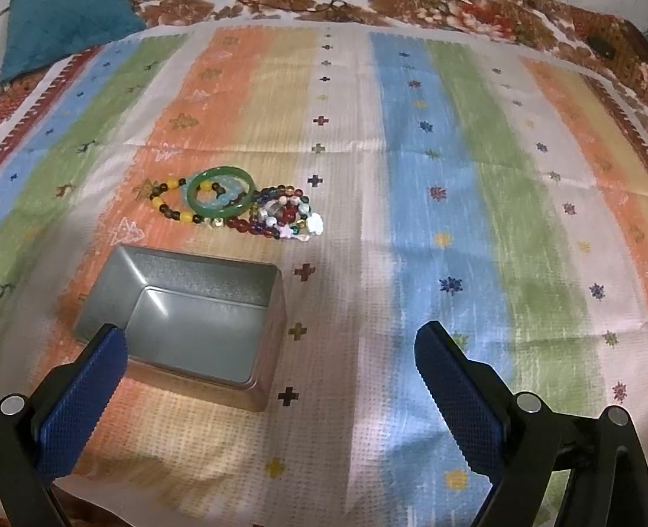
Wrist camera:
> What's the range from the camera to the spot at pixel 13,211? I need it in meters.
Somewhere near 0.359 meters.
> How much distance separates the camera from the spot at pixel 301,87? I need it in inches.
I'd say 19.8 inches.
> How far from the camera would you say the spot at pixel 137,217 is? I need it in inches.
14.0 inches.
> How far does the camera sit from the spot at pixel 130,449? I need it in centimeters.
Around 22.8 centimeters.
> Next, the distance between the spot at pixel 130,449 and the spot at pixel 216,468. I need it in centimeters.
approx 7.1 centimeters
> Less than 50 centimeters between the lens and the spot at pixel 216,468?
Yes.
